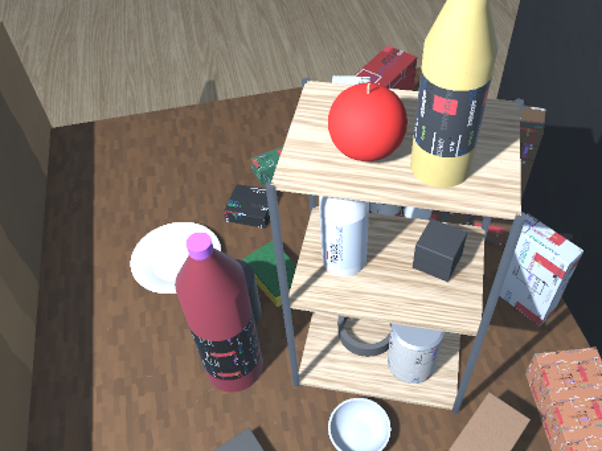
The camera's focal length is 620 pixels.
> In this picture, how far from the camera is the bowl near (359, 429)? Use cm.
Around 88.4 cm
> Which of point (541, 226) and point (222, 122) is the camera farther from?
Point (222, 122)
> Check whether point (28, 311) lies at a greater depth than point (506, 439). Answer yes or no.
Yes
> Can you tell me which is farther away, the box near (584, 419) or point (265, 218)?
Point (265, 218)
